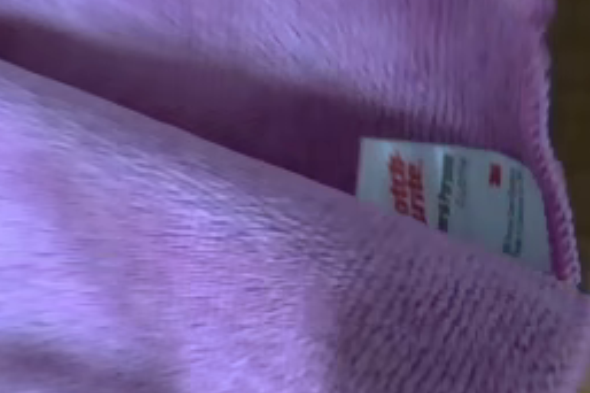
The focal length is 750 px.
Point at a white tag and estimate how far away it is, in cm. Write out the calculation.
Pixel: (451, 187)
Opposite edges: (360, 149), (544, 221)
Apparent size = sqrt((544 - 360)**2 + (221 - 149)**2) = 198 px
Actual size ~ 3.6 cm
Depth = focal length * actual size / apparent size = 750 * 3.6 / 198 = 13.6 cm
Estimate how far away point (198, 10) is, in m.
0.15
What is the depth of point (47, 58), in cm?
15.2
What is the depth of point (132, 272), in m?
0.14
